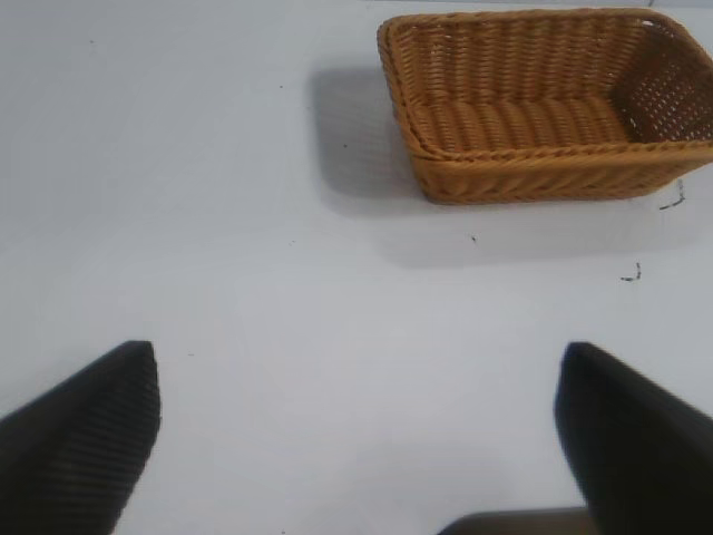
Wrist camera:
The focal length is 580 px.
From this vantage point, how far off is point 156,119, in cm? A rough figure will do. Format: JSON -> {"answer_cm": 47}
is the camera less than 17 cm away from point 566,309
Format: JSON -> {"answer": false}
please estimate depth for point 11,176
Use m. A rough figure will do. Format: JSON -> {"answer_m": 0.42}
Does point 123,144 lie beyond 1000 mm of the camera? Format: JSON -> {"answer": false}
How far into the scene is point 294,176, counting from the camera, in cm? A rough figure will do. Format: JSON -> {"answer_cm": 44}
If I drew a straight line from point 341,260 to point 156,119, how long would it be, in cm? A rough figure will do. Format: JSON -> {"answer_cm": 20}
